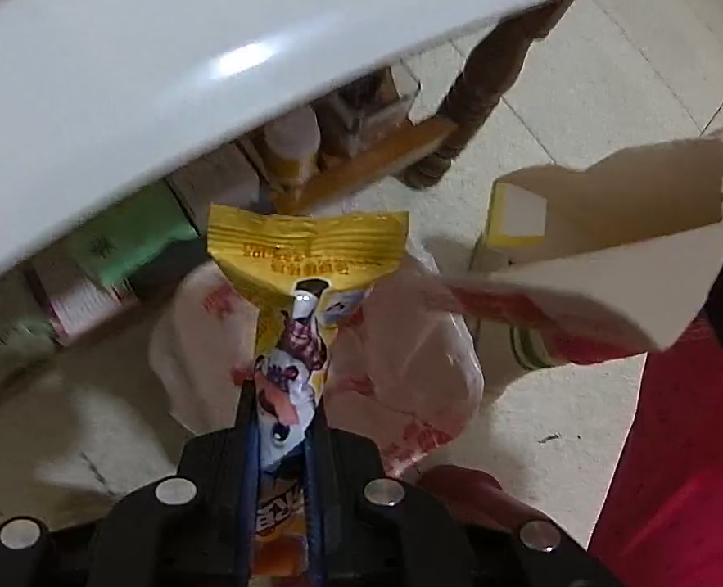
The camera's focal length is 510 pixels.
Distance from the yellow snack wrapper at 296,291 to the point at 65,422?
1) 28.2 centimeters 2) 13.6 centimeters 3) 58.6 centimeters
3
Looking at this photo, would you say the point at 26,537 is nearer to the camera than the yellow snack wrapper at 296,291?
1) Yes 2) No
1
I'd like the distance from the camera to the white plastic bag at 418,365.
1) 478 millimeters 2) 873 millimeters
1
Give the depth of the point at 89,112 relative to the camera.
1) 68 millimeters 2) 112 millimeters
2
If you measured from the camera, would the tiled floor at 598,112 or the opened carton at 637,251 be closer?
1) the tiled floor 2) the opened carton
2
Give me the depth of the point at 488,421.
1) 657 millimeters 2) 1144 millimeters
1
